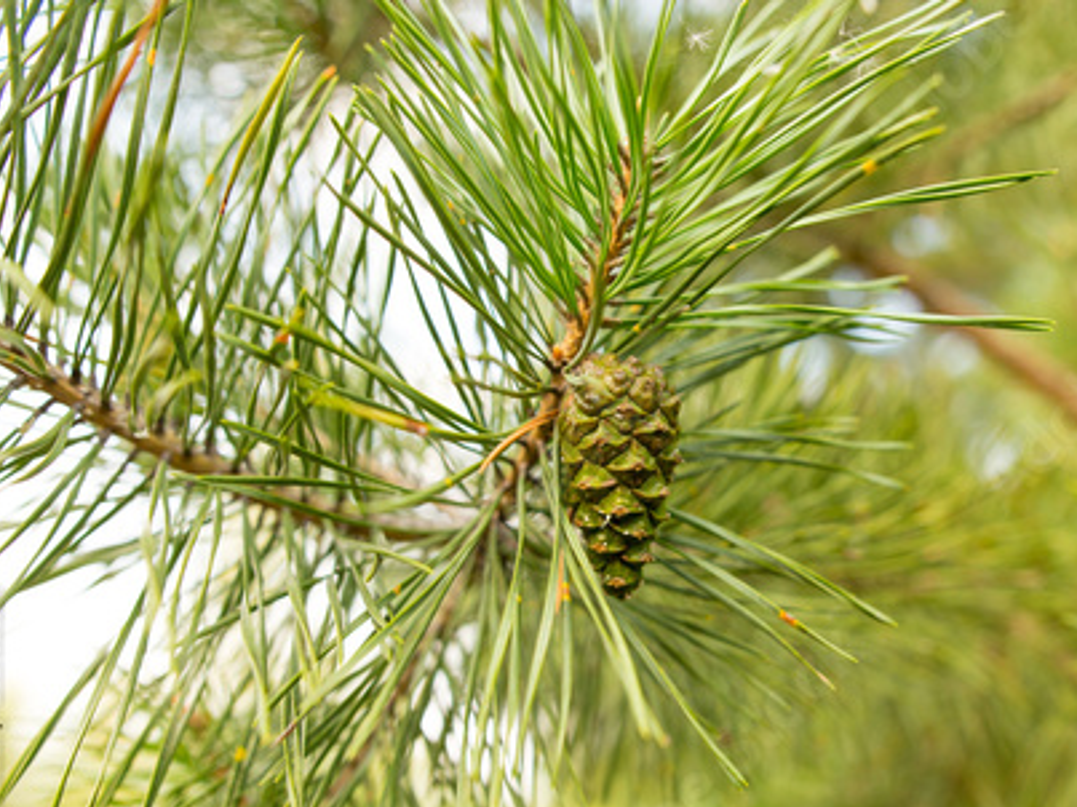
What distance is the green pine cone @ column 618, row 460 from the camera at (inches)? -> Somewhere near 8.2 in.
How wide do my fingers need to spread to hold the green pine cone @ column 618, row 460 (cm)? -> Somewhere near 2.0 cm.
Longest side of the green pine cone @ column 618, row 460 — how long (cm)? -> Approximately 4.0 cm.
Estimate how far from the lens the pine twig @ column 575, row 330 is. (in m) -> It's about 0.224 m away.
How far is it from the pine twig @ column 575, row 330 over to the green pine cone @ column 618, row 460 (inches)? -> Best guess: 1.2 in.
